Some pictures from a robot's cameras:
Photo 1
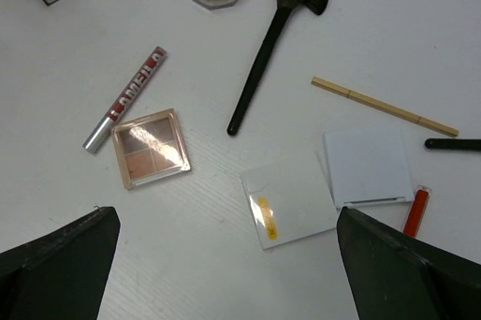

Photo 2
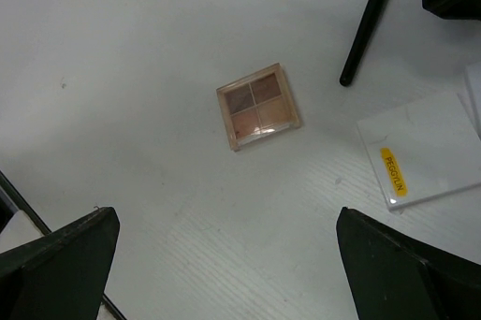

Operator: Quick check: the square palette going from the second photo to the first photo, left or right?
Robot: left
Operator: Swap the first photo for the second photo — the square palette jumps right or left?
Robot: right
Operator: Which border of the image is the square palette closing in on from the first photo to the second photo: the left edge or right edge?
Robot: right edge
